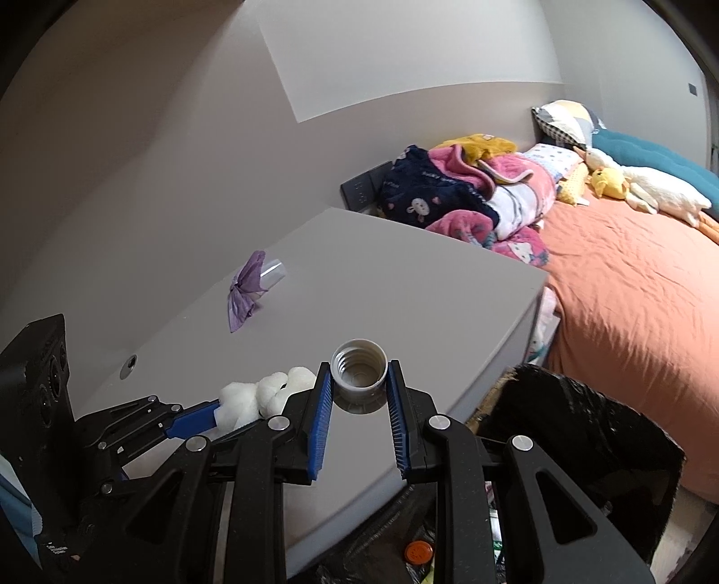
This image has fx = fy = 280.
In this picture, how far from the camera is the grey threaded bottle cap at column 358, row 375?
12.1 cm.

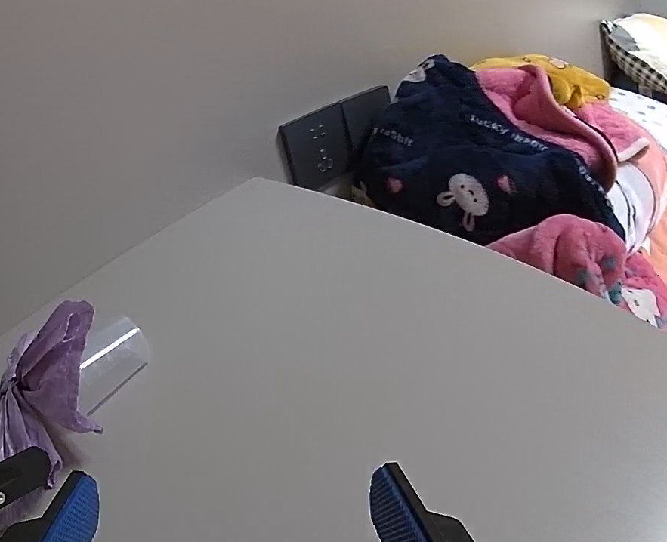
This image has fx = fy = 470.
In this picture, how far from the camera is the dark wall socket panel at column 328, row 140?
50.4 cm.

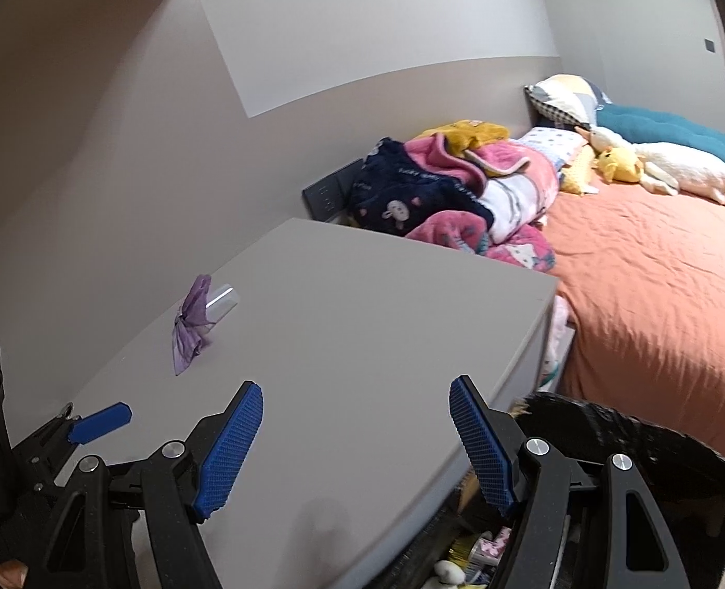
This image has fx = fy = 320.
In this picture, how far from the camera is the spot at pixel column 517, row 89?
113.8 cm.

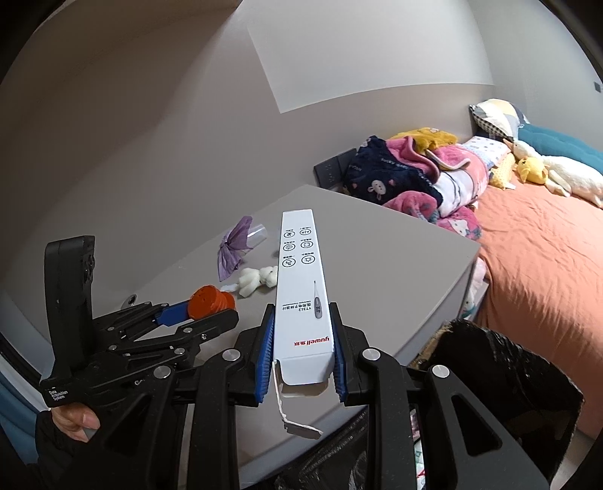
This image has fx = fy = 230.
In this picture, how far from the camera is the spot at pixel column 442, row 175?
59.1 cm.

